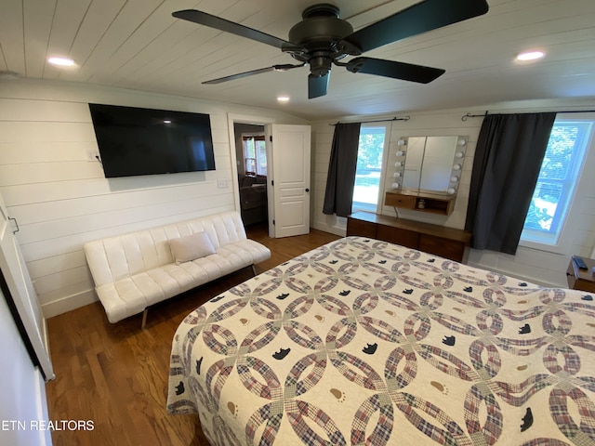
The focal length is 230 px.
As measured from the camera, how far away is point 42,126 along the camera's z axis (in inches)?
78.9

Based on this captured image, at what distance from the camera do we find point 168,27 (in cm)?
114

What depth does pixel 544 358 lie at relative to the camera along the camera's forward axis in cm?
95

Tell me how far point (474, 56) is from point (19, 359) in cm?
317

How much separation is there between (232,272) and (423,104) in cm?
306

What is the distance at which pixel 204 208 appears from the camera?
3.20 metres

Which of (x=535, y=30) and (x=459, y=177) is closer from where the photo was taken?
(x=535, y=30)

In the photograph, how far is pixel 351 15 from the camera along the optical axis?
3.44 ft

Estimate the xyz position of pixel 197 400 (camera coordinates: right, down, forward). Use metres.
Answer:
(-0.49, 0.86, 1.13)

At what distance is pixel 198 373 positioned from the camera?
105 cm

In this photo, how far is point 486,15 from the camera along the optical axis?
1.01 m

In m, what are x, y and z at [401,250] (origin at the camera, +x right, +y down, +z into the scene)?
(0.94, 0.25, 2.11)

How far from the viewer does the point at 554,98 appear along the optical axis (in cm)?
225

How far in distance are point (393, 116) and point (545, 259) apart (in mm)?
2552

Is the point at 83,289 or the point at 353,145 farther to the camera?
the point at 353,145

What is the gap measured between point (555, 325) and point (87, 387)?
110 inches

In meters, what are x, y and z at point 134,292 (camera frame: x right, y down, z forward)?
(-1.45, 0.62, 2.07)

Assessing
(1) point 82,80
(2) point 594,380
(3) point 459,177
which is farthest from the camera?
(3) point 459,177

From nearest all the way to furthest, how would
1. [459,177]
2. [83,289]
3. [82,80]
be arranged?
[82,80] → [83,289] → [459,177]

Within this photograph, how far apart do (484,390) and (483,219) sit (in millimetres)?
2587

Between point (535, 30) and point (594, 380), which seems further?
point (535, 30)

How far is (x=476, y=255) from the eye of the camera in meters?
3.05

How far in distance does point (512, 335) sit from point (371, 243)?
123 centimetres
